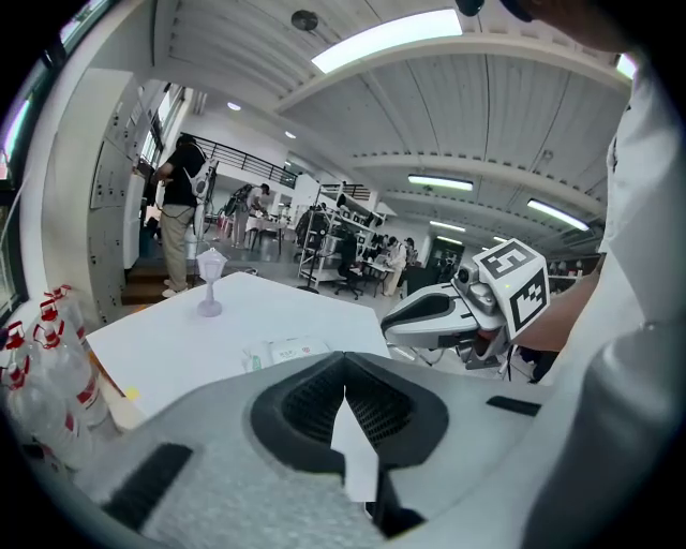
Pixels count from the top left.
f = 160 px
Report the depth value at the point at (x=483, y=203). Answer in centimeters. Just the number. 302.8
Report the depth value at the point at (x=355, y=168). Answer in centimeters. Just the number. 359.2
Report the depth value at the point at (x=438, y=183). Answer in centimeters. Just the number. 245.6
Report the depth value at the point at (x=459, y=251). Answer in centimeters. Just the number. 432.5
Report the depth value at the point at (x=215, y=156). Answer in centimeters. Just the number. 416.6
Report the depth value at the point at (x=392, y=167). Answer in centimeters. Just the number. 301.4
